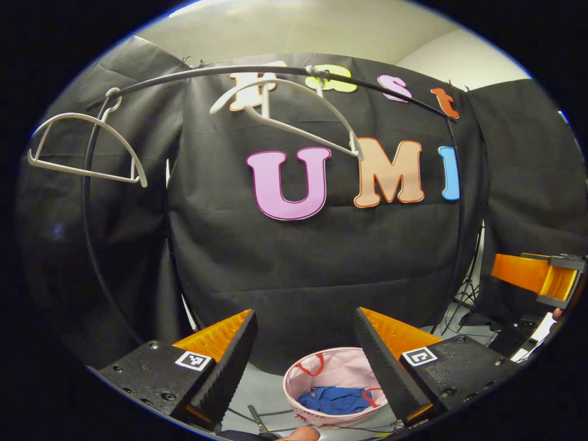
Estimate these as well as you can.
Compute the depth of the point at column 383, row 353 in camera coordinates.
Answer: Close to 0.069 m.
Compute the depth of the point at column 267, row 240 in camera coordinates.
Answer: Close to 0.679 m.
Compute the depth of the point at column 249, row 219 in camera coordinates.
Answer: Close to 0.671 m.
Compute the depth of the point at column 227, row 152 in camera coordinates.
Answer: Close to 0.639 m.
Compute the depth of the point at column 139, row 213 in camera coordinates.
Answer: Close to 0.481 m.
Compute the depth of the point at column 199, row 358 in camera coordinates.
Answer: Close to 0.061 m.
